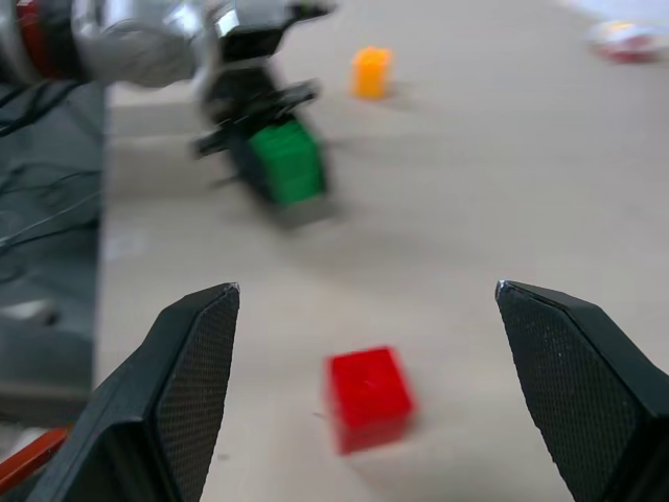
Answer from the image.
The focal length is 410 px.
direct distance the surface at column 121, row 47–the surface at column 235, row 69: 0.08 m
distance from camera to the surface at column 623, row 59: 0.56 m
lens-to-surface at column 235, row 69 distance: 0.28 m
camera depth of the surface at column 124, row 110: 0.39 m
